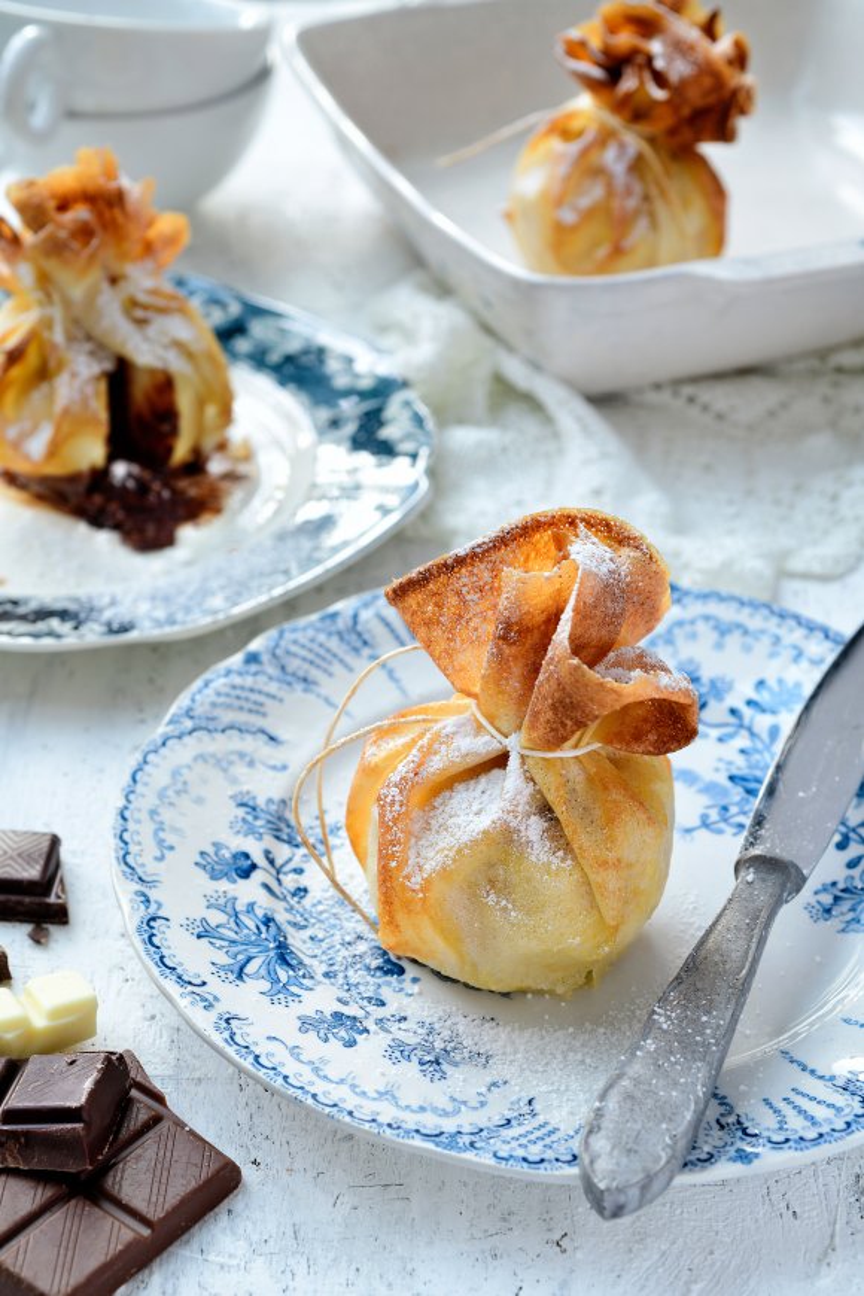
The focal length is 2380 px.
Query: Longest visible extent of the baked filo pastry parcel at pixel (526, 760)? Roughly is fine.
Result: roughly 0.12 meters
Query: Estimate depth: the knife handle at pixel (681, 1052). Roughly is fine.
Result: roughly 0.55 meters
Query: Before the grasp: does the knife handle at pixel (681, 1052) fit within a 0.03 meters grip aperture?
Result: yes
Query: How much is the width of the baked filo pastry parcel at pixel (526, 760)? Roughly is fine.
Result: roughly 0.08 meters
